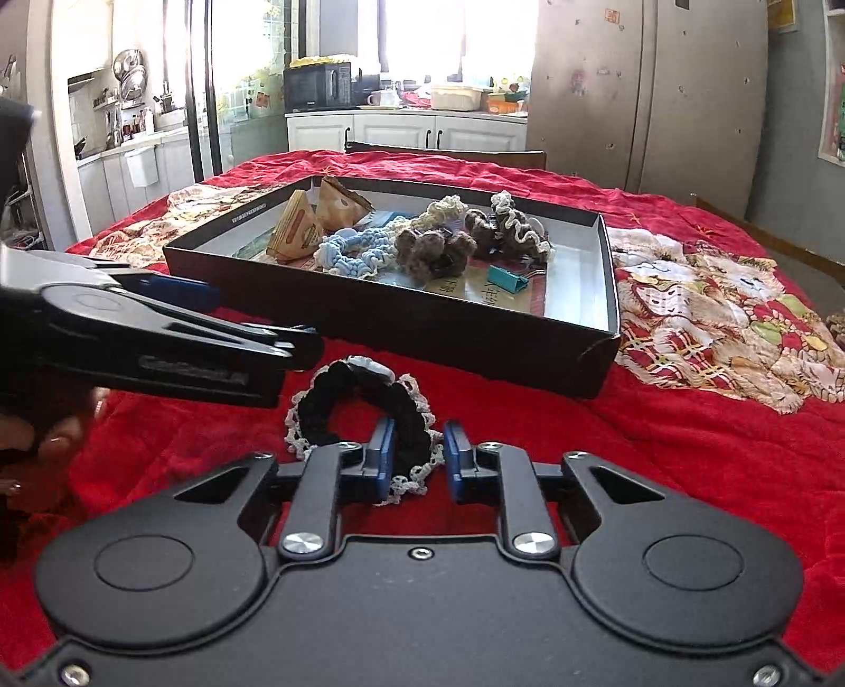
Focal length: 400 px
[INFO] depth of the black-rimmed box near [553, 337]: 7 inches
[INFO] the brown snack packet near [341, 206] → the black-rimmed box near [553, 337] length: 9 inches
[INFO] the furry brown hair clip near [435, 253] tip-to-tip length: 2 inches
